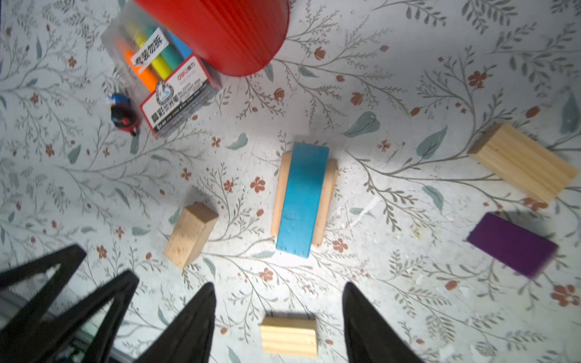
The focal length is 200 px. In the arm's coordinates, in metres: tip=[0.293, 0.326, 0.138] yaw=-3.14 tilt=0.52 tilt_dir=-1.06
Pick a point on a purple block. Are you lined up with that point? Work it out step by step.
Purple block: pixel (512, 243)
Where the gripper would land: (303, 238)
Gap right in the picture ≈ 0.161 m
Gap up in the picture ≈ 0.000 m
Picture right, in the arm's axes = (cos(yaw), sin(yaw)) = (cos(-3.14), sin(-3.14)) = (-1.000, -0.002)
Picture up, in the arm's axes = (-sin(yaw), cos(yaw)) = (0.002, -1.000)
Move = gap right × picture right + gap up × picture up = 0.161 × (-1.000, -0.002) + 0.000 × (0.002, -1.000) = (-0.161, 0.000) m
Target = tip + move = (0.293, 0.326) + (-0.161, 0.000) = (0.132, 0.326) m
Distance to move = √((-0.161)² + 0.000²) = 0.161 m
Lined up (within 0.02 m)? 0.161 ≥ 0.02, so no
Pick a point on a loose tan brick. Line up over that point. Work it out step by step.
Loose tan brick: pixel (190, 233)
Where the gripper would land: (303, 238)
Gap right in the picture ≈ -0.124 m
Gap up in the picture ≈ -0.009 m (measured in the arm's xy plane; from this camera angle, the point appears above the landing spot)
Picture right, in the arm's axes = (cos(yaw), sin(yaw)) = (cos(-3.14), sin(-3.14)) = (-1.000, -0.002)
Picture up, in the arm's axes = (-sin(yaw), cos(yaw)) = (0.002, -1.000)
Move = gap right × picture right + gap up × picture up = -0.124 × (-1.000, -0.002) + (-0.009) × (0.002, -1.000) = (0.124, 0.009) m
Target = tip + move = (0.293, 0.326) + (0.124, 0.009) = (0.417, 0.335) m
Distance to move = √(0.124² + 0.009²) = 0.124 m
Lined up to begin with (within 0.02 m)? 0.124 ≥ 0.02, so no
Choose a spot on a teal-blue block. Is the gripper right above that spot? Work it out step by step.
Teal-blue block: pixel (302, 198)
Where the gripper would land: (303, 238)
Gap right in the picture ≈ -0.001 m
Gap up in the picture ≈ 0.032 m
Picture right, in the arm's axes = (cos(yaw), sin(yaw)) = (cos(-3.14), sin(-3.14)) = (-1.000, -0.002)
Picture up, in the arm's axes = (-sin(yaw), cos(yaw)) = (0.002, -1.000)
Move = gap right × picture right + gap up × picture up = -0.001 × (-1.000, -0.002) + 0.032 × (0.002, -1.000) = (0.001, -0.032) m
Target = tip + move = (0.293, 0.326) + (0.001, -0.032) = (0.294, 0.294) m
Distance to move = √(0.001² + (-0.032)²) = 0.032 m
Lined up (within 0.02 m)? 0.032 ≥ 0.02, so no
